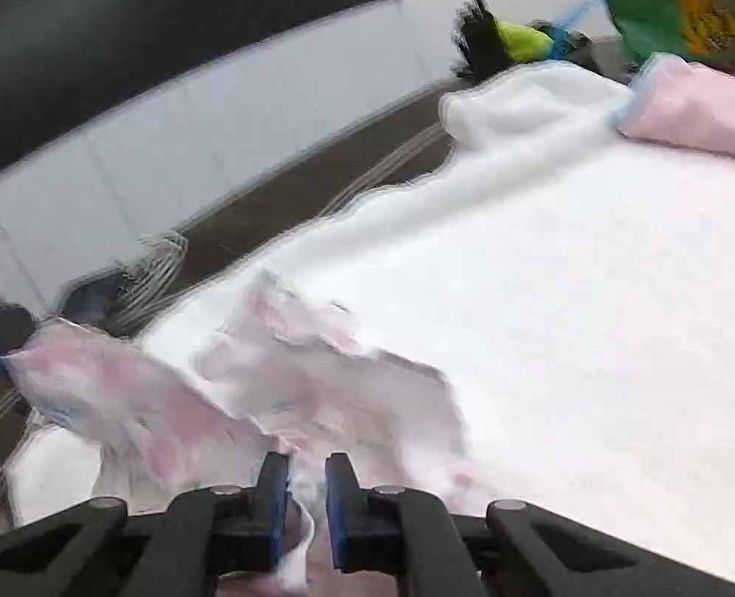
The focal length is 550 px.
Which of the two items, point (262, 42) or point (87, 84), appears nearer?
point (87, 84)

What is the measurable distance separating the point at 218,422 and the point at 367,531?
80mm

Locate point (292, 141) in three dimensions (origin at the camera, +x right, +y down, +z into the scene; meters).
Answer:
(-0.289, -0.630, 2.138)

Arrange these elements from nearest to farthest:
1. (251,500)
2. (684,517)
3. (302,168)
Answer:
(251,500), (684,517), (302,168)

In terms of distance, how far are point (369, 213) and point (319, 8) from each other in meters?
2.06

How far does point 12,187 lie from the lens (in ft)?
4.93

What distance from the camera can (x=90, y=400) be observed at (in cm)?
14.7

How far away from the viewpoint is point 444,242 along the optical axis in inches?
14.34

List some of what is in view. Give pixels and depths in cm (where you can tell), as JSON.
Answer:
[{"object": "garment", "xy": [308, 371]}, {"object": "large dark screen", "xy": [48, 0], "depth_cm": 144.2}]

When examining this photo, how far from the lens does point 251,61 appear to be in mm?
1964

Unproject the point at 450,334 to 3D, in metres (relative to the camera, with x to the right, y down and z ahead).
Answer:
(0.042, 0.018, 0.274)

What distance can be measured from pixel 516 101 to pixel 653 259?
0.781 ft

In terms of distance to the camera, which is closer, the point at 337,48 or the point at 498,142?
the point at 498,142

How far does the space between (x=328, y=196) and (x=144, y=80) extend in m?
1.51

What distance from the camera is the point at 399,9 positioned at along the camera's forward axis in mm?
2351

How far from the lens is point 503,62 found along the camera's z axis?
2.386 feet

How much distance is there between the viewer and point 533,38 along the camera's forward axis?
2.505 ft

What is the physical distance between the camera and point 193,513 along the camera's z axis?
8.2cm
